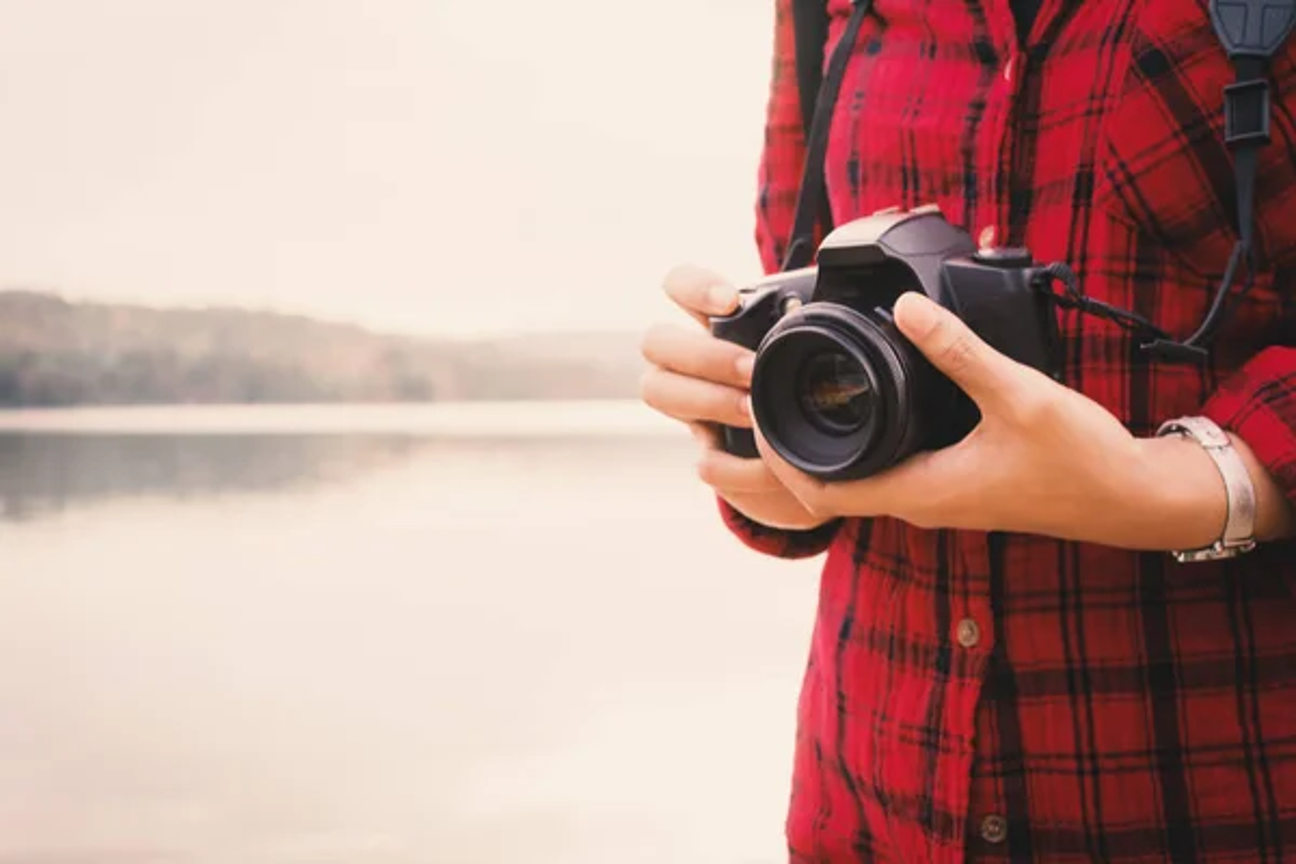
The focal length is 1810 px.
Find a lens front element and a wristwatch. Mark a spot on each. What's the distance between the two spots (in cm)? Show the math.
Lens front element: at (834, 392), depth ≈ 68.1 cm
Wristwatch: at (1232, 487), depth ≈ 62.8 cm
Difference across the image ≈ 13.7 cm
Depth difference = 68.1 - 62.8 = 5.3 cm
Total distance = √(difference across the image² + depth difference²) = √(13.7² + 5.3²) = 14.7 cm
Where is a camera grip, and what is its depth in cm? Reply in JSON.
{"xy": [750, 340], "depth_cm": 75.9}
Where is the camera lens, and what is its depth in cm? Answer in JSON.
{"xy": [843, 392], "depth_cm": 67.9}
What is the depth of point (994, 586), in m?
0.671
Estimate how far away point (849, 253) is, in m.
0.678
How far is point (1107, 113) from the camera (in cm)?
65.8
